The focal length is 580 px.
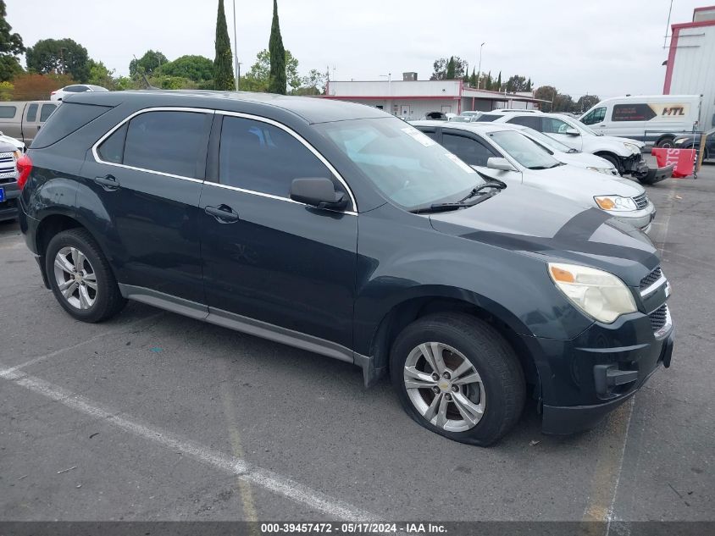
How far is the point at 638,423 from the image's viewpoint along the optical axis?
345 centimetres

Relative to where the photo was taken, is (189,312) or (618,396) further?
(189,312)

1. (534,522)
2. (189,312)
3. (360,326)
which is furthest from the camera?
(189,312)

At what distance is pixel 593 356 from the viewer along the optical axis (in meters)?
2.84

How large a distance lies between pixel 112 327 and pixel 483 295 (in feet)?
10.7

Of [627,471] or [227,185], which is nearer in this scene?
[627,471]

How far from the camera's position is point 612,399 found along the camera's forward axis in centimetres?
295

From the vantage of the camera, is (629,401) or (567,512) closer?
(567,512)

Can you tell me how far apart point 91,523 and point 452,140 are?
6399 mm

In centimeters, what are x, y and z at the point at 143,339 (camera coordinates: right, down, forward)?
(-169, 56, 459)

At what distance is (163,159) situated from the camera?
13.4ft

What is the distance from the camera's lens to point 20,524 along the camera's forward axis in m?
2.61

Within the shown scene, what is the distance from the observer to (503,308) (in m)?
2.89

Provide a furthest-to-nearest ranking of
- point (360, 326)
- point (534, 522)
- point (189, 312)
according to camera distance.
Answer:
1. point (189, 312)
2. point (360, 326)
3. point (534, 522)

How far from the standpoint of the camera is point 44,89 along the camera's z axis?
136 ft

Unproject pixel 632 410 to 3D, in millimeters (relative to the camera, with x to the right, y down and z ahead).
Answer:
(1699, 879, 3591)

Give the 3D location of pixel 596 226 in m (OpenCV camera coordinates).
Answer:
(1.45, -0.25, 3.53)

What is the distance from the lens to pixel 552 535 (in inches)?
101

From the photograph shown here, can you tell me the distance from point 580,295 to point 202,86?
70.2 meters

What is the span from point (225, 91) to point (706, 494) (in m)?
4.12

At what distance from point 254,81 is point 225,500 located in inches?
2401

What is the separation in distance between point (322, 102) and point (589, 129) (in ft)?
42.1

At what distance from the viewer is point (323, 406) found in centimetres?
364
